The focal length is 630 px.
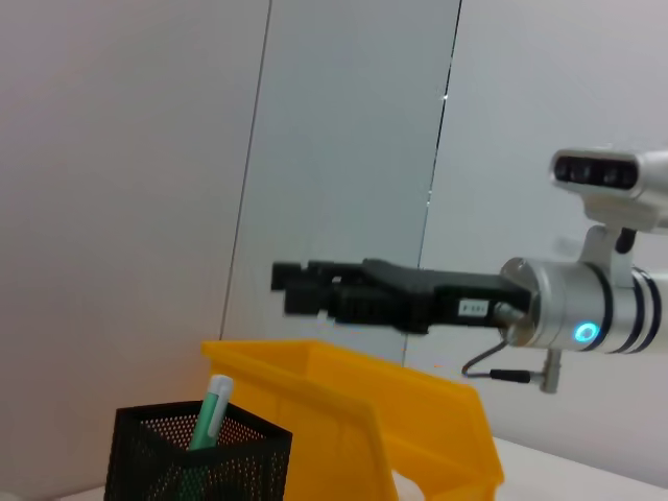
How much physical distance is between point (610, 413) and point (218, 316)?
1.726 feet

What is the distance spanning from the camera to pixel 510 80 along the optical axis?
89.3 centimetres

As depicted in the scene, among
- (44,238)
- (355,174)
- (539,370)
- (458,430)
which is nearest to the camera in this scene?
(44,238)

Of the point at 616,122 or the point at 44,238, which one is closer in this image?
the point at 44,238

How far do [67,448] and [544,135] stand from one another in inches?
27.35

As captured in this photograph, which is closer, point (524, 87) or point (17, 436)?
point (17, 436)

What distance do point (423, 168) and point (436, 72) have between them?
13.5 centimetres

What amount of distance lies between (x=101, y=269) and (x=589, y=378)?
62.9 cm

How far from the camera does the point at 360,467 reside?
16.58 inches

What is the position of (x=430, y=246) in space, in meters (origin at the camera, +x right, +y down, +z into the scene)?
(0.153, -0.010, 0.939)

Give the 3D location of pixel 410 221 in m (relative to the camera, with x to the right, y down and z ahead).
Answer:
(0.119, -0.045, 0.901)

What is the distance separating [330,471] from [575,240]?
54.4 centimetres

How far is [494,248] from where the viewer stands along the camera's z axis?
89.4cm

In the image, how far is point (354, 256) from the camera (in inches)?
30.85

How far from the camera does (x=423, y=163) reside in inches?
35.70

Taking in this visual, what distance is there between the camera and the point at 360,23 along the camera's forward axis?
0.72 metres

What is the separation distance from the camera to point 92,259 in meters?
0.48

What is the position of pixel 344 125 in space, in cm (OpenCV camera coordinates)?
(2.1, -14.6, 72.6)

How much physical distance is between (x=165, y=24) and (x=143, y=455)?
333 mm

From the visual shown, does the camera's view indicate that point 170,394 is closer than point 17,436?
No

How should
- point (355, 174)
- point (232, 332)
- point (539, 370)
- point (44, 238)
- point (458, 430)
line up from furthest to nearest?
point (539, 370)
point (355, 174)
point (232, 332)
point (458, 430)
point (44, 238)

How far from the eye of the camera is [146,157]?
504 mm

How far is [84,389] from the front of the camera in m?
0.49
